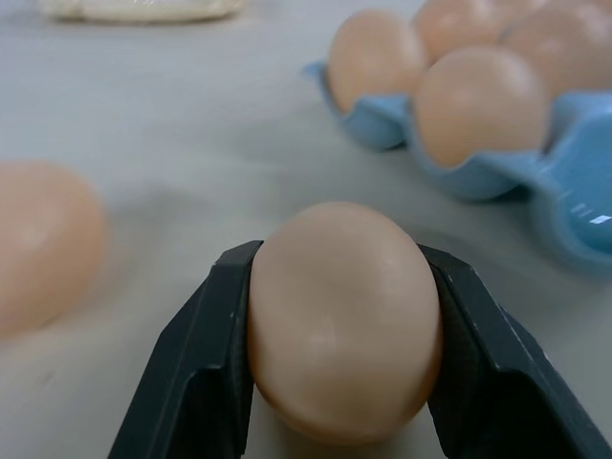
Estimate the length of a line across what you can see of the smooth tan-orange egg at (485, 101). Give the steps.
True size ≈ 3.7 cm
Edges: (415, 116), (546, 88)
Size in the image = √((546 - 415)² + (116 - 88)²) = 134 px
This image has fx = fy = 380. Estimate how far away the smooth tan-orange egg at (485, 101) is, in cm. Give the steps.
Distance = focal length · true size / size in the image = 380 · 3.7 / 134 = 10.5 cm
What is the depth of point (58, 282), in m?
0.10
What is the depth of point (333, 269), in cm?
7.0
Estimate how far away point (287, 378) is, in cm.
6.5
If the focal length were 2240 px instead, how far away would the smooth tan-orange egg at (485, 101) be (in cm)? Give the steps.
Distance = focal length · true size / size in the image = 2240 · 3.7 / 134 = 61.9 cm
